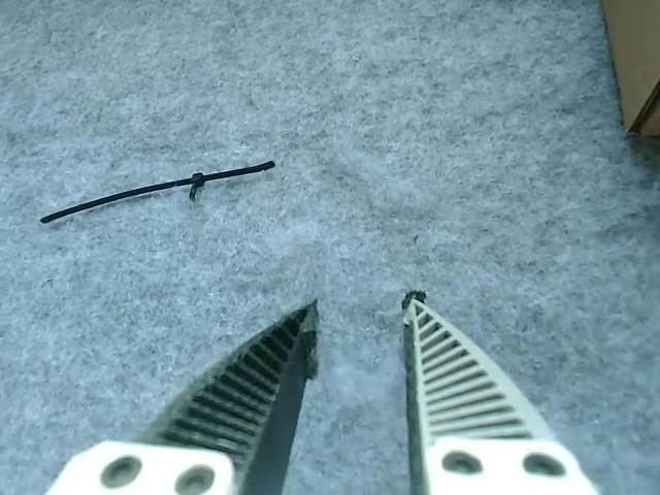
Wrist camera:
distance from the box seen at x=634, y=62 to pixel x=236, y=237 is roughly 15.5 cm
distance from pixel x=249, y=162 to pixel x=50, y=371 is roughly 11.5 cm
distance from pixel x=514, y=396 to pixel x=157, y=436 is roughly 6.9 cm
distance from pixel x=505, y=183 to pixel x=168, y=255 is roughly 13.5 cm
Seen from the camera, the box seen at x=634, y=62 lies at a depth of 15.6 cm.
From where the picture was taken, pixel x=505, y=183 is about 17.1 cm away.
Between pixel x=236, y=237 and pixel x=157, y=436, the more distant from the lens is pixel x=236, y=237.
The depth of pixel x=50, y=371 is 18.3 cm.
